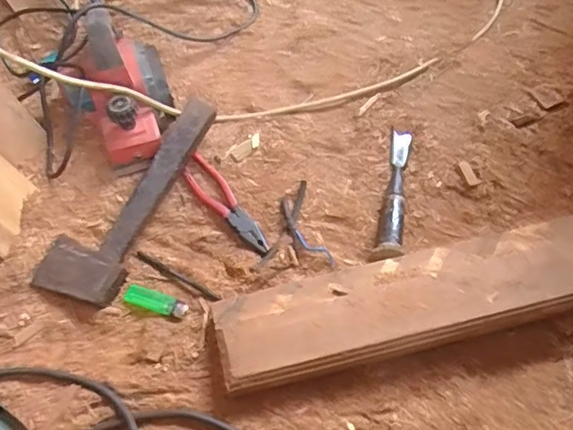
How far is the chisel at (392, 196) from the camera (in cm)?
79.3
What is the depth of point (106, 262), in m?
0.736
